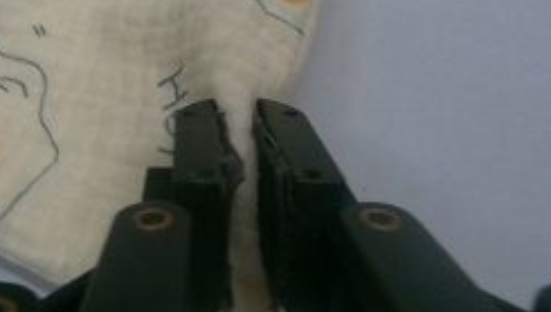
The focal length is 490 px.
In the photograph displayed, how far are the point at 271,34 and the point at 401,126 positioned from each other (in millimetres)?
48

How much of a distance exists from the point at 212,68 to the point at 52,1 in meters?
0.060

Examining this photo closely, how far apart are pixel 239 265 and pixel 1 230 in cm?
4.9

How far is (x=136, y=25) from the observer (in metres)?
0.125

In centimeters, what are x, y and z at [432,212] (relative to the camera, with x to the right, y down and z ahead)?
(3.9, 1.4, 13.4)

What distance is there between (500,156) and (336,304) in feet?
0.286

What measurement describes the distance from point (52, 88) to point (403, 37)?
104mm

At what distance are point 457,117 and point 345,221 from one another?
86 millimetres

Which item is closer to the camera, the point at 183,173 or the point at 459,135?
the point at 183,173

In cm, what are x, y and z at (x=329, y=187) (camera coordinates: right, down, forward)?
(0.8, 0.4, 7.5)

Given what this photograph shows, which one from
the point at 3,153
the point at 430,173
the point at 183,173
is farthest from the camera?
the point at 430,173

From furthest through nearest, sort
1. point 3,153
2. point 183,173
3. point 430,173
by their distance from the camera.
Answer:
point 430,173 → point 3,153 → point 183,173

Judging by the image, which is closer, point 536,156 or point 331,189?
point 331,189

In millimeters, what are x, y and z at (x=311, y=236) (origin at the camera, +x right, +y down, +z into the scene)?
(5, 12, 77)

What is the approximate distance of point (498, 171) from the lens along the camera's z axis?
0.140 meters

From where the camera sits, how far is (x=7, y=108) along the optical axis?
109 millimetres

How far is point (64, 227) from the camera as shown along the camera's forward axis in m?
0.096

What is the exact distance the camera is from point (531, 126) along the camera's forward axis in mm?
147

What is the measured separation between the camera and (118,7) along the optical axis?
0.423 feet

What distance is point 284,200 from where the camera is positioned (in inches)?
3.05

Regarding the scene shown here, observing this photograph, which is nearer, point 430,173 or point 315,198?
point 315,198

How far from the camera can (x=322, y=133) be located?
139 mm

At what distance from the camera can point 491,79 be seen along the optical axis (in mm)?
151
